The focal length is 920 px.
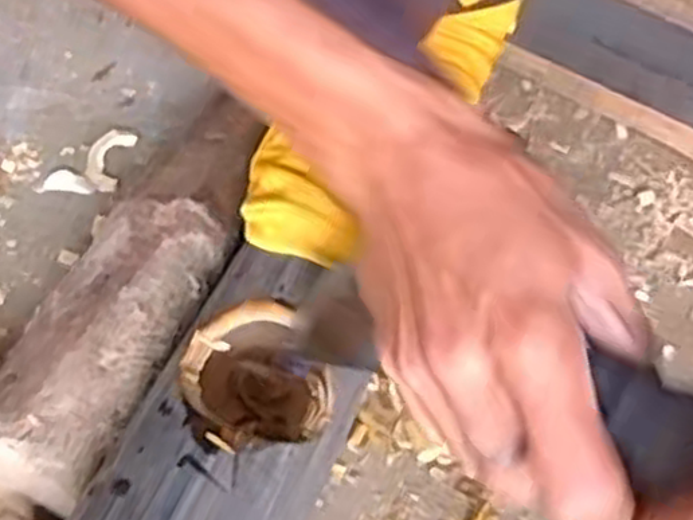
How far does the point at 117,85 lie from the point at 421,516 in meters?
0.314

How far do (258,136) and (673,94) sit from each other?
256 mm

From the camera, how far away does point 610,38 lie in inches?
22.32

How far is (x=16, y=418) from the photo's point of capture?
34.7 centimetres

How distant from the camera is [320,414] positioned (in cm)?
36.0

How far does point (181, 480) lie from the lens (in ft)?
1.025

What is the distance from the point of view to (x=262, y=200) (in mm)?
405

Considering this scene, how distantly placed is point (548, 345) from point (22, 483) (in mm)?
218

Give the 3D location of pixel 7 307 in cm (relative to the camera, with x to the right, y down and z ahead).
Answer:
(-17.6, 2.4, 45.2)

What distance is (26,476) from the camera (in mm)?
353

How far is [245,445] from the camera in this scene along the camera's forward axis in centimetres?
32.8

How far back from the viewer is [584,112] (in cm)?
60.9

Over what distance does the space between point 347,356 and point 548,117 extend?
1.008ft

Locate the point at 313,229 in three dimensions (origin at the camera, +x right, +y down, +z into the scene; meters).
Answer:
(-0.016, -0.013, 0.389)

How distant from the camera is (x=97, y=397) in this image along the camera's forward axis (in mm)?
363

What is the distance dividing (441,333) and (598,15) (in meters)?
0.342

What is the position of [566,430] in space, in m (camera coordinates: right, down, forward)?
(0.056, 0.045, 0.263)
